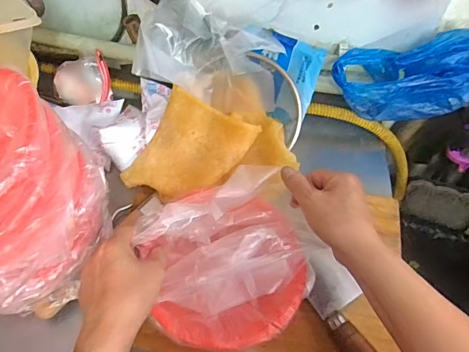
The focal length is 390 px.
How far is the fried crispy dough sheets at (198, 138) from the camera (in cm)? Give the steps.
Edges: (120, 175), (284, 131)
True size ≈ 22.9 cm
Size in the image = √((284 − 120)² + (175 − 131)²) = 170 px
Depth = focal length × true size / size in the image = 390 × 22.9 / 170 = 52.5 cm
